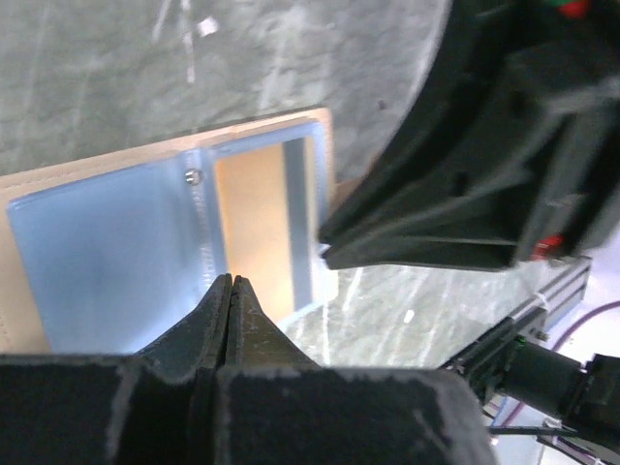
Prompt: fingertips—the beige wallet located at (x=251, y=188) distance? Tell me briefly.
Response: Right now, the beige wallet located at (x=251, y=188) is 5.3 cm from the gripper tips.

